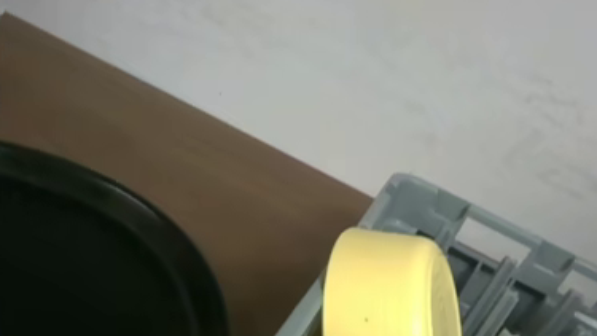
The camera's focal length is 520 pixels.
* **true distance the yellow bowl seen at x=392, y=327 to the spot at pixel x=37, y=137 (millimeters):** 401
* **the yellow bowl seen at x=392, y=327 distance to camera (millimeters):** 235
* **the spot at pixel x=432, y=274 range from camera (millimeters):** 253
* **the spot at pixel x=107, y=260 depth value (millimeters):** 371
